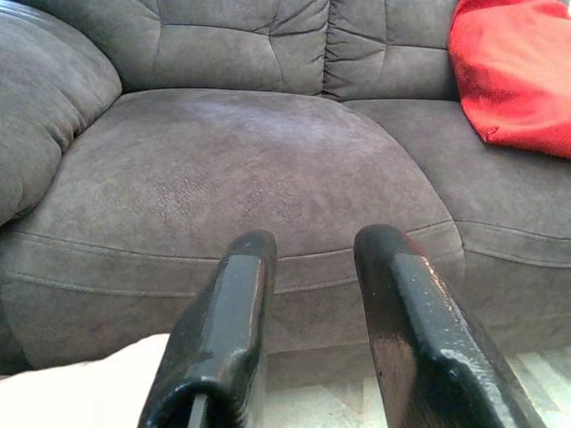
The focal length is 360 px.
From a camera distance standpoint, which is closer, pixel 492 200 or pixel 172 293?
pixel 172 293

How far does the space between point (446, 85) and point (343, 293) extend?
677 mm

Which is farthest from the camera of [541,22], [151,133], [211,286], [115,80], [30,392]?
[541,22]

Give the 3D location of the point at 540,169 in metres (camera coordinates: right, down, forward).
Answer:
(0.380, -0.053, 0.532)

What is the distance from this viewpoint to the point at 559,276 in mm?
496

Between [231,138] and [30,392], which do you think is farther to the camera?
[231,138]

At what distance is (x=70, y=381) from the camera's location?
33.2 centimetres

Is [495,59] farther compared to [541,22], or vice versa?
[541,22]

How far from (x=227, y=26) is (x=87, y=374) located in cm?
66.7

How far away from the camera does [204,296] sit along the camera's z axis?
66 mm

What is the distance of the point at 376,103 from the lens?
2.583 feet

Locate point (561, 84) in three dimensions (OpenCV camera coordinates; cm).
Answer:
(44.8, -19.6, 58.0)

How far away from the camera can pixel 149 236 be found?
1.159 feet

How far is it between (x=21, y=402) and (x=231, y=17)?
0.71m

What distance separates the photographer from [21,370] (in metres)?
0.39

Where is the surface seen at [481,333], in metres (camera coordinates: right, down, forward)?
(0.034, 0.022, 0.061)

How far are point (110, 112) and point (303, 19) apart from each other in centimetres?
47.8

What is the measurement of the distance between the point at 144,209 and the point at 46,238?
8.9 centimetres

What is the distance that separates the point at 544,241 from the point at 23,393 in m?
0.61

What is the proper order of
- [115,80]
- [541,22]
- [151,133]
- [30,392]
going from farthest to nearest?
1. [541,22]
2. [115,80]
3. [151,133]
4. [30,392]

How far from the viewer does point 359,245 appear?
0.307 ft

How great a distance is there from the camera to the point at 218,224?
1.223 feet

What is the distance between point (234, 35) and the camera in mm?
744
